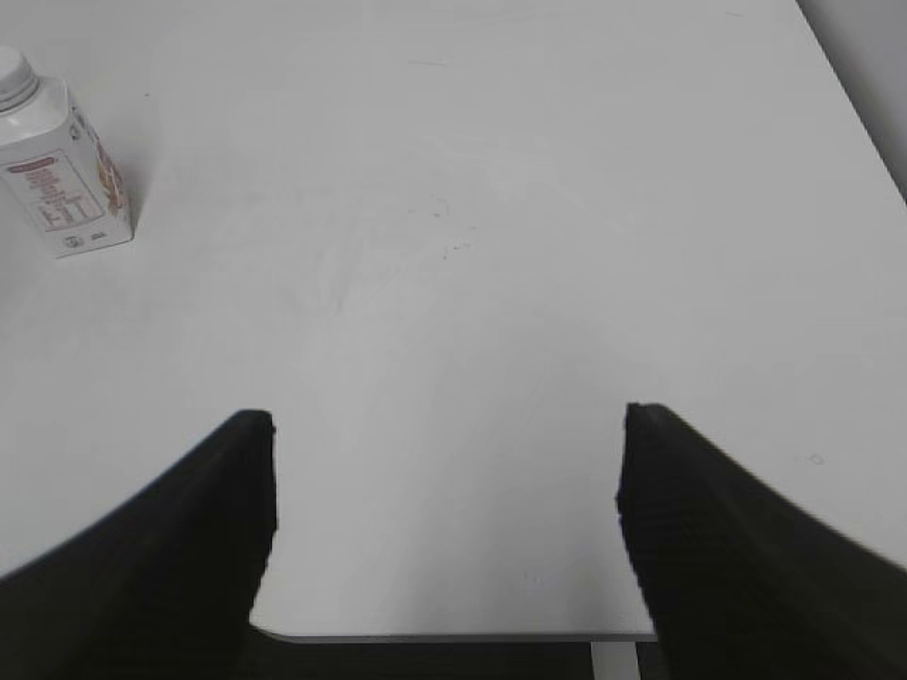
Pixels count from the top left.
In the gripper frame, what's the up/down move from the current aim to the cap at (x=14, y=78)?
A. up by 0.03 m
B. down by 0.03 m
A
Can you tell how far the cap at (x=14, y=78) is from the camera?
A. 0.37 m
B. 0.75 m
A
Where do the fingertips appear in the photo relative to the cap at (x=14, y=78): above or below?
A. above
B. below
B
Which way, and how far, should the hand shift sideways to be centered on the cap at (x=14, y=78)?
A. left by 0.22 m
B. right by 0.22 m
A
